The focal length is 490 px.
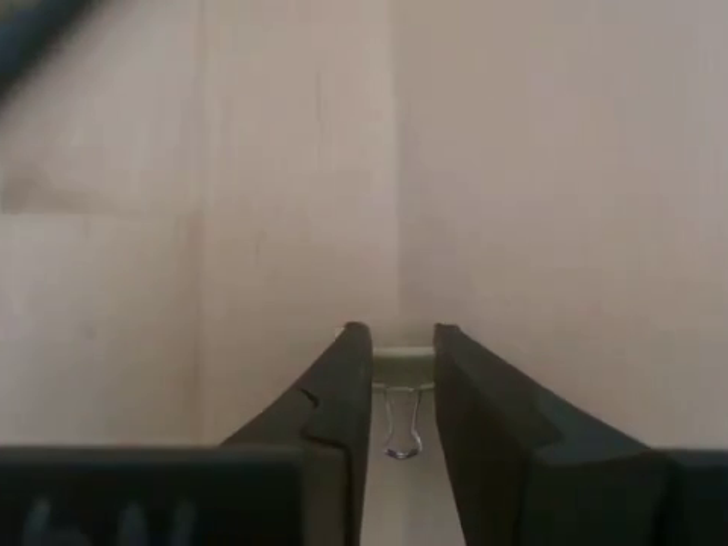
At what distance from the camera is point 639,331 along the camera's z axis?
117 millimetres

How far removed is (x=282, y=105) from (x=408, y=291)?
0.053 m

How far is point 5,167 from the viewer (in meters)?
0.114

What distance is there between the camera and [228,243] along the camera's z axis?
0.377ft

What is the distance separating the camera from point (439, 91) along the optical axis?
120 mm

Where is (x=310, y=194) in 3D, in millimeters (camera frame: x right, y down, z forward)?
(-13, -18, 116)

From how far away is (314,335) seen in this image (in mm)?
114

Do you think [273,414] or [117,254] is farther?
[117,254]

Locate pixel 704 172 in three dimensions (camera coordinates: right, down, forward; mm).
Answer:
(83, -25, 121)

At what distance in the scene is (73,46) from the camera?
0.383 feet

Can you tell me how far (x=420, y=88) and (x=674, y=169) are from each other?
0.065 metres

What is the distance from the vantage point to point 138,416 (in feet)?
0.368

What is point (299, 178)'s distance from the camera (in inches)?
4.59

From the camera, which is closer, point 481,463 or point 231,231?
point 481,463

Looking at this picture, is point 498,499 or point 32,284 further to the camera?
point 32,284

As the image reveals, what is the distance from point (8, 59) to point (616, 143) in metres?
0.143

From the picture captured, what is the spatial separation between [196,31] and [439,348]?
94mm

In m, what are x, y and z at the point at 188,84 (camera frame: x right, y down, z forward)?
(-0.042, -0.045, 0.117)

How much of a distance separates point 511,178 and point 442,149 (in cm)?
1.8

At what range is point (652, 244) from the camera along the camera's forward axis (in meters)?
0.119
